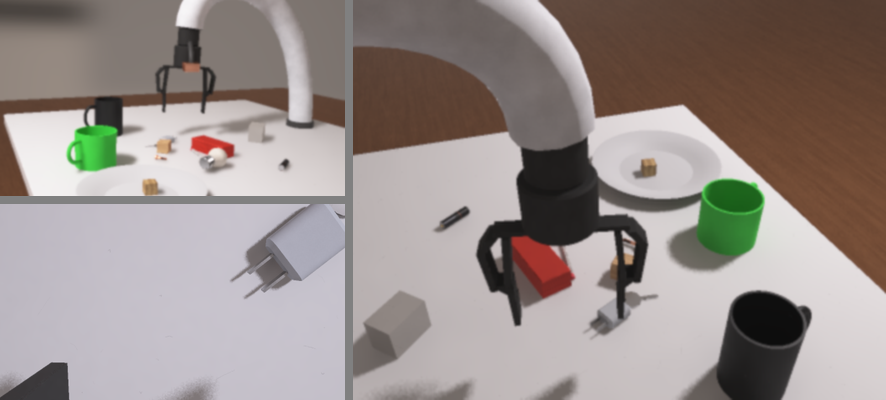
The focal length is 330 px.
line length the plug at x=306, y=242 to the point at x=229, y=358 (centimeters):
8.0
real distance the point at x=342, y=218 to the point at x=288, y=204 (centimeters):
3.2
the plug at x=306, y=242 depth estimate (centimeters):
16.7
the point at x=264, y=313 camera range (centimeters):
19.3
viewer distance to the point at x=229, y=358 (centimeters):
19.9
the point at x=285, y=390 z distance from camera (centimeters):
20.0
